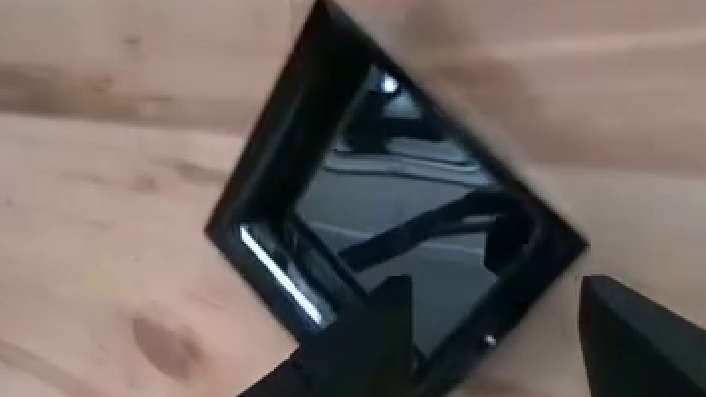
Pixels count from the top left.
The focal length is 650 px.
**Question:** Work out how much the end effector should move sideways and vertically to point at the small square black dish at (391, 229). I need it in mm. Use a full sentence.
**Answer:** The horizontal and vertical correction to target the small square black dish at (391, 229) is 21 mm left and 2 mm up.

